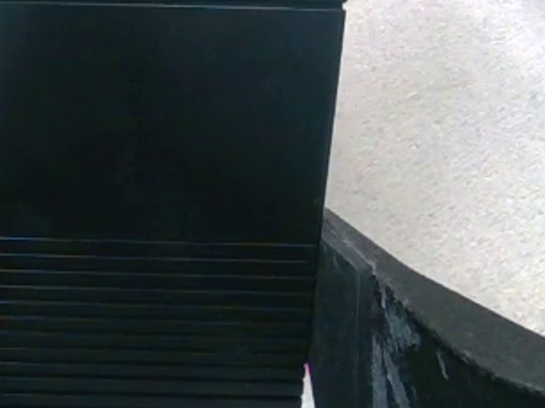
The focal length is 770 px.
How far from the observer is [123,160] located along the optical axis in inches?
4.84

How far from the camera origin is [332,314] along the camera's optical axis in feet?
0.44

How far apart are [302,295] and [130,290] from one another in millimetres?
29

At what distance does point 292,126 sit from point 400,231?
0.11m

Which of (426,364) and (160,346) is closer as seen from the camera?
(426,364)

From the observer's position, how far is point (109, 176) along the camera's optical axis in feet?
0.41

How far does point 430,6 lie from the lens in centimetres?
22.7

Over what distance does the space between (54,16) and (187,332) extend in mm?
58

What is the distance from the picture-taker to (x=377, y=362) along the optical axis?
11.8cm

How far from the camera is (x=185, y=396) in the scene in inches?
5.45

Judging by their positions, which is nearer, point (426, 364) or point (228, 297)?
point (426, 364)

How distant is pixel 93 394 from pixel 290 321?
0.04 meters

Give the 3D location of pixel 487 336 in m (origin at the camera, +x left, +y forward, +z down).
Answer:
(-0.026, 0.104, 0.016)

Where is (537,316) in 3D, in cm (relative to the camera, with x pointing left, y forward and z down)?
(-7.0, 22.8, 3.0)

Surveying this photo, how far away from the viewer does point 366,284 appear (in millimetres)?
124

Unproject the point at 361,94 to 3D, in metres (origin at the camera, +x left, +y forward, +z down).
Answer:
(-0.025, 0.231, -0.032)

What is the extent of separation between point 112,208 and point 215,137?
21mm

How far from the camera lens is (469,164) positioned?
0.748 ft

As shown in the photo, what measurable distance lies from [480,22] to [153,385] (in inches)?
5.69

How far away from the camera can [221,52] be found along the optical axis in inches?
4.69
